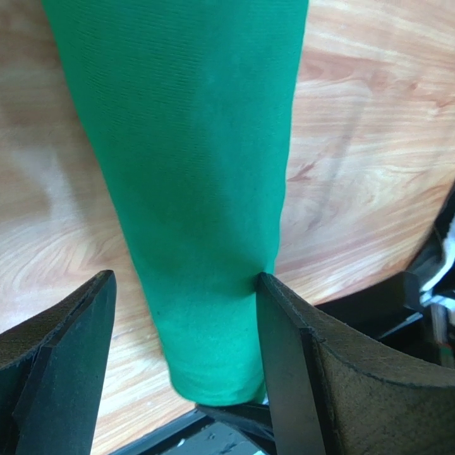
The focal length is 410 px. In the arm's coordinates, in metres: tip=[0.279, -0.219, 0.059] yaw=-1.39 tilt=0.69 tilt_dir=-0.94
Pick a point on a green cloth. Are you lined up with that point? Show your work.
Green cloth: at (180, 67)
Going straight down, the gripper lands at: (172, 271)
Error right in the image ≈ -0.001 m
Error up in the image ≈ 0.074 m
Image right, in the arm's axes = (cos(yaw), sin(yaw)) = (cos(-1.39), sin(-1.39)) = (0.180, -0.984)
Image up, in the arm's axes = (-sin(yaw), cos(yaw)) = (0.984, 0.180)
Move = error right * image right + error up * image up = -0.001 * (0.180, -0.984) + 0.074 * (0.984, 0.180) = (0.073, 0.014) m
New position = tip + move = (0.279, -0.219) + (0.073, 0.014) = (0.352, -0.205) m
Distance to move = sqrt(0.073^2 + 0.014^2) = 0.074 m
Lined up (within 0.02 m)? 0.074 >= 0.02, so no
